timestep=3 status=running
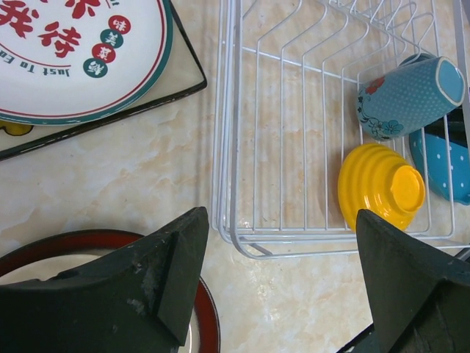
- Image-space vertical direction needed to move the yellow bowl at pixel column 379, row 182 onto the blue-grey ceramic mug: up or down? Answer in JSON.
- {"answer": "up"}
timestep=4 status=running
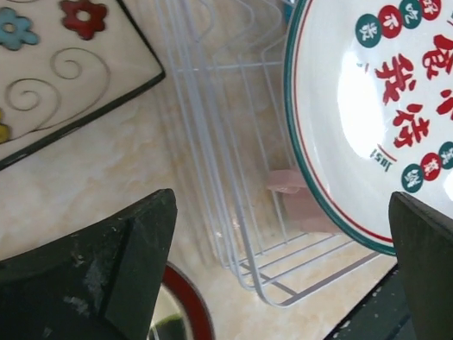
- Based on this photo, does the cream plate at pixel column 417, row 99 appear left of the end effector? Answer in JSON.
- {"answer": false}
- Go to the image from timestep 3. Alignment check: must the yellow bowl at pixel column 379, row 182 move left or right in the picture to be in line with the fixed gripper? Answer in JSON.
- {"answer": "left"}
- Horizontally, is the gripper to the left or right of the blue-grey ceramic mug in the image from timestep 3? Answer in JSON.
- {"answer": "left"}
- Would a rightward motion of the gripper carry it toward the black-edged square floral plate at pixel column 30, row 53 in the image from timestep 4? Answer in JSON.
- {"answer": false}
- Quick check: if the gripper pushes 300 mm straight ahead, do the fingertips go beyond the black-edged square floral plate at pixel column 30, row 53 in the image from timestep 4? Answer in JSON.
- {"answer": true}
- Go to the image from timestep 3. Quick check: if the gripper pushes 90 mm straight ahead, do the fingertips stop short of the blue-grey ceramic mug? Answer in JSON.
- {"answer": true}
